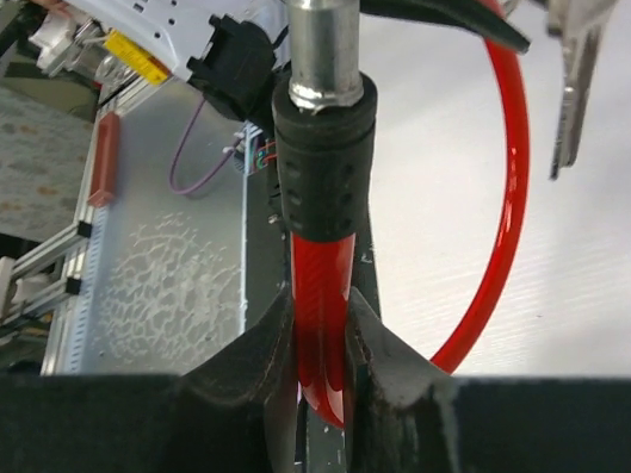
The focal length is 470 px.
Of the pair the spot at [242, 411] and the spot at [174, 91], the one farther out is the spot at [174, 91].
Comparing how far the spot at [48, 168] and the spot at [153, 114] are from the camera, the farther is the spot at [48, 168].
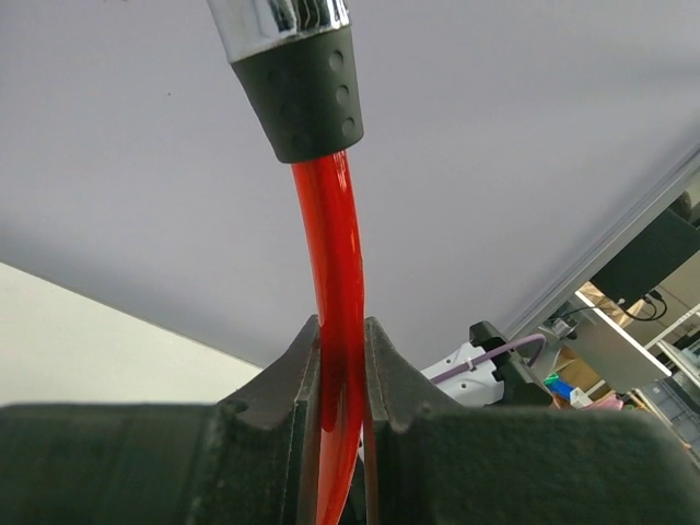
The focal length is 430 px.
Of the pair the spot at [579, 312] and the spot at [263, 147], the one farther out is the spot at [579, 312].
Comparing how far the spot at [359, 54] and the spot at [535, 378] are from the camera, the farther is the spot at [359, 54].
